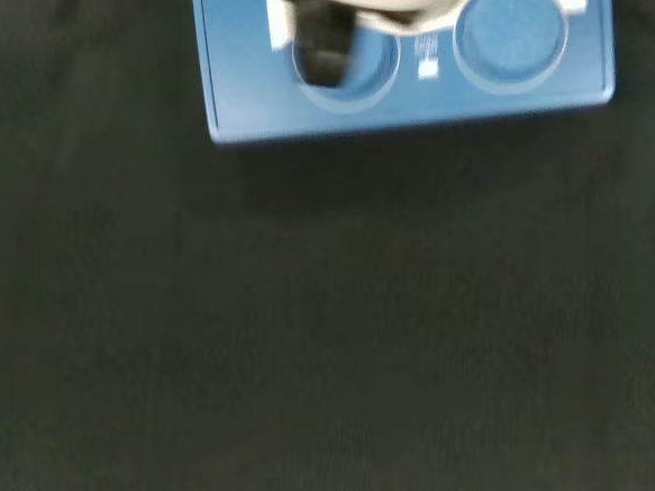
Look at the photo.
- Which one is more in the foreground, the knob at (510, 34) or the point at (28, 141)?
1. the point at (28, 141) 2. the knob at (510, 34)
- 2. the knob at (510, 34)
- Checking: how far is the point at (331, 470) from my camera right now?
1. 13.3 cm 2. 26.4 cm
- 2. 26.4 cm
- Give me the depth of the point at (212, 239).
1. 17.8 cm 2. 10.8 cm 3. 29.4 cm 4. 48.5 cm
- 3. 29.4 cm
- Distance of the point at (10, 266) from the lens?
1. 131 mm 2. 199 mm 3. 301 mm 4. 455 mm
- 3. 301 mm
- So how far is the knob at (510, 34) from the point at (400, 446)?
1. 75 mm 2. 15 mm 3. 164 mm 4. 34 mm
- 3. 164 mm
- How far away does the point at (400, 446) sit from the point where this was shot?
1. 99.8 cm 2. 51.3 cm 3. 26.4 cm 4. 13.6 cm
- 3. 26.4 cm
